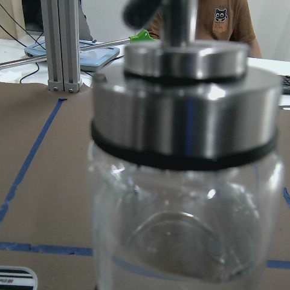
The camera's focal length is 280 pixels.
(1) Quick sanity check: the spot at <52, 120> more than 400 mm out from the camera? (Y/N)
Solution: Y
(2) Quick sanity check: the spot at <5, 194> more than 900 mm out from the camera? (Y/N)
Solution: N
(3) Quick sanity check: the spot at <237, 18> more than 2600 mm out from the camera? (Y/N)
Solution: N
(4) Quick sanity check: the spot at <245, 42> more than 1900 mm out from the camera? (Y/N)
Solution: N
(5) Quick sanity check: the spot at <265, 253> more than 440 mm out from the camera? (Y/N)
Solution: N
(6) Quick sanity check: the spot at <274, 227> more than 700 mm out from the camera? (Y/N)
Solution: N
